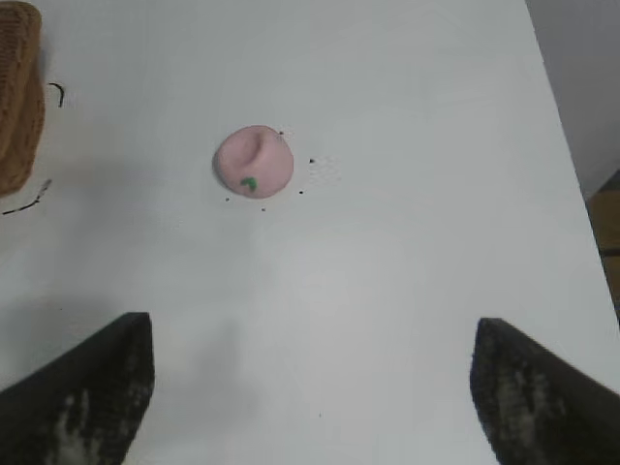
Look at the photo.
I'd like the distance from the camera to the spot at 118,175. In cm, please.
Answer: Around 45.7 cm.
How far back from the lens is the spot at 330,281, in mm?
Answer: It's 408 mm away.
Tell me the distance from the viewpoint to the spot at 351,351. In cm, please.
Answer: Approximately 38.3 cm.
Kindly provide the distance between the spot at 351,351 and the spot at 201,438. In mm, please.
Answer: I get 125 mm.
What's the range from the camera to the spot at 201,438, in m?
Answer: Around 0.359 m.
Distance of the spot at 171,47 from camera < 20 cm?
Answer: no
